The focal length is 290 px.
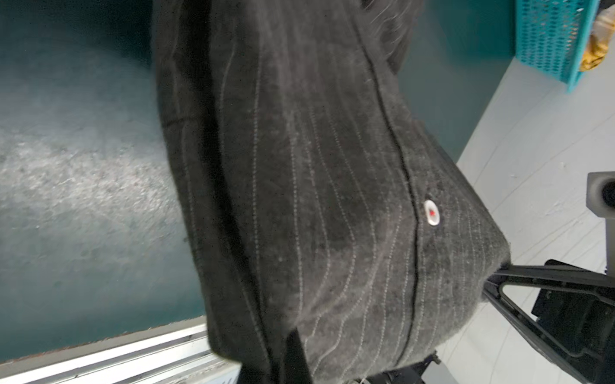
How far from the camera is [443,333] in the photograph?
0.588 feet

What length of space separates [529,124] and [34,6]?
2.480ft

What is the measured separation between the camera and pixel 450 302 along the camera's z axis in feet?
0.576

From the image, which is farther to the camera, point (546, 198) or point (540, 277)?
point (546, 198)

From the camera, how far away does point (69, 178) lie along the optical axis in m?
0.143

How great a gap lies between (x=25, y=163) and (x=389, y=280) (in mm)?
185

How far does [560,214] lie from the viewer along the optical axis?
610 millimetres

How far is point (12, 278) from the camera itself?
5.65 inches

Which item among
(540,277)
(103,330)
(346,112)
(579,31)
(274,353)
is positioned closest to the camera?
(274,353)

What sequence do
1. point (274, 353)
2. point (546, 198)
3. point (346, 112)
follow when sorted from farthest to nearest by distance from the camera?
point (546, 198) → point (346, 112) → point (274, 353)

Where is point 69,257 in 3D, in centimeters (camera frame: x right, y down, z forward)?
(-14.6, 3.8, 16.2)

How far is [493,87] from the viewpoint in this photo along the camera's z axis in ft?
1.999

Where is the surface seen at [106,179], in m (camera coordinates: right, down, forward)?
(-0.119, -0.007, 0.158)

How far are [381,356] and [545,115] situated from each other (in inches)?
26.03

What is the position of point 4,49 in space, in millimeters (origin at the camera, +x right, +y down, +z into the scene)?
(-128, -56, 105)

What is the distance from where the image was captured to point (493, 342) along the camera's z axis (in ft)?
2.206

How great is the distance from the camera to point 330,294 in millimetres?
109

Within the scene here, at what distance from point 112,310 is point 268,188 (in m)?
0.187

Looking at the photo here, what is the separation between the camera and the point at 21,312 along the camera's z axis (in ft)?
0.509

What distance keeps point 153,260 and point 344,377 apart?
154 mm

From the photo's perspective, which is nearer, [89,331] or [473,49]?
[89,331]

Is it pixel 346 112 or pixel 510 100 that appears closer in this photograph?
pixel 346 112

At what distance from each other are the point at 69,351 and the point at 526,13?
0.696m
